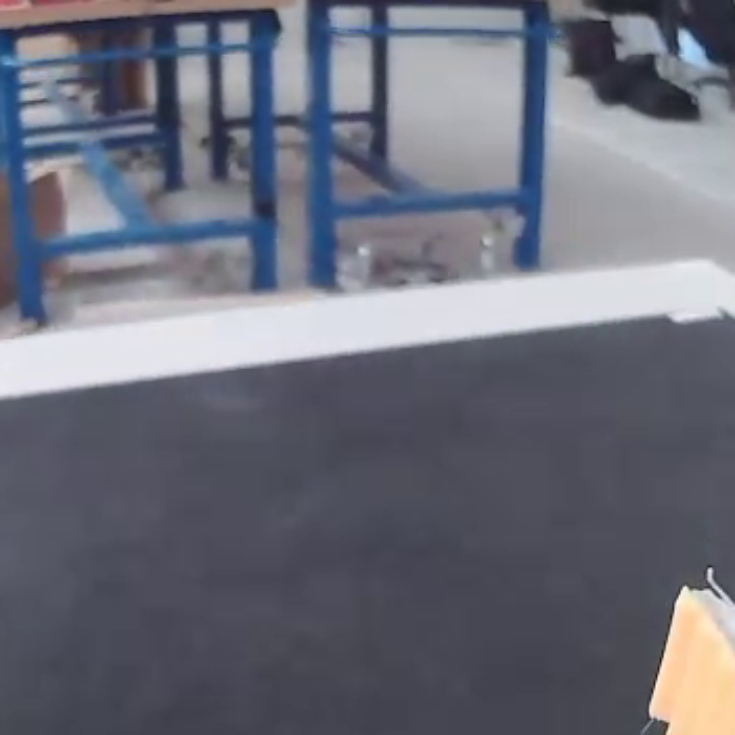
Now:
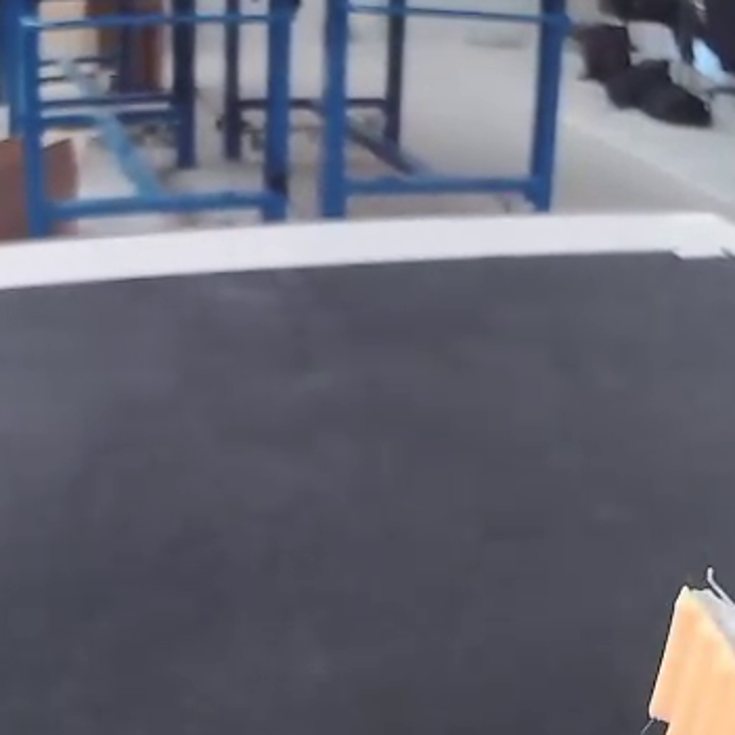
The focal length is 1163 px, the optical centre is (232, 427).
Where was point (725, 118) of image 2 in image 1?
[713, 109]
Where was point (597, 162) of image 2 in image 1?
[586, 163]
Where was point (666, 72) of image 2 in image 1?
[653, 66]
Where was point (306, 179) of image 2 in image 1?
[295, 196]
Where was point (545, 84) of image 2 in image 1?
[531, 100]
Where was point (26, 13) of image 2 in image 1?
[4, 52]
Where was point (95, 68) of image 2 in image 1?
[77, 89]
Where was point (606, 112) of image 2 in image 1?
[593, 109]
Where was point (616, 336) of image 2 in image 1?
[611, 426]
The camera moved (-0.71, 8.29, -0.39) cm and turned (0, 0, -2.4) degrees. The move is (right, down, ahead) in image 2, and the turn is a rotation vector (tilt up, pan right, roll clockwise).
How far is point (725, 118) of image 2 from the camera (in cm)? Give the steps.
In image 1: (713, 109)
Lens distortion: too large to triangulate
Depth by eye ≈ 653.2 cm
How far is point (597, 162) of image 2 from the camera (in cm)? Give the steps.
In image 1: (586, 163)
Lens distortion: too large to triangulate
Depth by eye ≈ 506.4 cm
